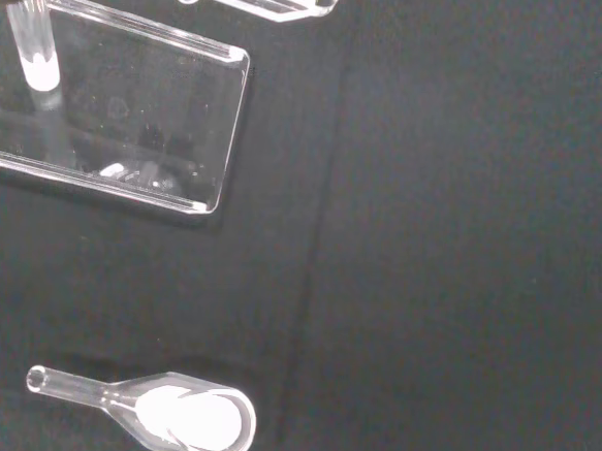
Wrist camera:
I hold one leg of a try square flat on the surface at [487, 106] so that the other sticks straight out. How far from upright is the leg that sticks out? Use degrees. 0
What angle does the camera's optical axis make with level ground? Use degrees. 69
